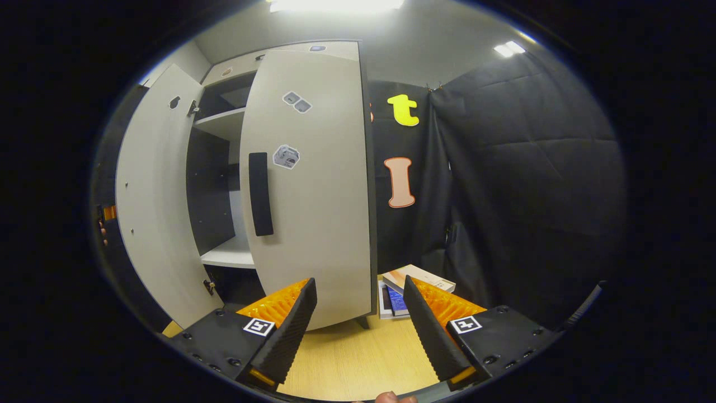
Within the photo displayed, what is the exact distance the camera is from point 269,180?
0.292 metres

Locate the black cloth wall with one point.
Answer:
[531,184]

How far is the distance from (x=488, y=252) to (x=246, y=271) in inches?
45.34

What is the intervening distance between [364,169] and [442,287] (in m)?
0.528

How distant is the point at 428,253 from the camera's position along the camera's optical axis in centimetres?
101.0

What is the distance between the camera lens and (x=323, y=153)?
322 mm

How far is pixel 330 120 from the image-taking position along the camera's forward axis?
0.316 meters

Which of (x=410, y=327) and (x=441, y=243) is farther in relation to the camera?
(x=441, y=243)

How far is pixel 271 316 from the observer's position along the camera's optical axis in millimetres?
76

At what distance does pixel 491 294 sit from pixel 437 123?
48.00 inches

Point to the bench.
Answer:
(358, 358)

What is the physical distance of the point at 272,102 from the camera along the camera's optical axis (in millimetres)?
264

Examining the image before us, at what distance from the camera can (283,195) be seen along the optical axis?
304mm

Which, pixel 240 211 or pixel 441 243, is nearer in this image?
pixel 240 211

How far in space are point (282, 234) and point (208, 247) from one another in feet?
1.114

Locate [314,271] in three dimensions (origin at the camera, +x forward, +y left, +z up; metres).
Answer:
(0.340, 0.092, -0.154)

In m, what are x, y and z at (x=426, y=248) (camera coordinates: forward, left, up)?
(1.007, -0.414, -0.294)

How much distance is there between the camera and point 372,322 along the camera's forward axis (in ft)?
1.586

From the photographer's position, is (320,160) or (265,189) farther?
(320,160)

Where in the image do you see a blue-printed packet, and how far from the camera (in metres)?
[396,302], 0.538 metres
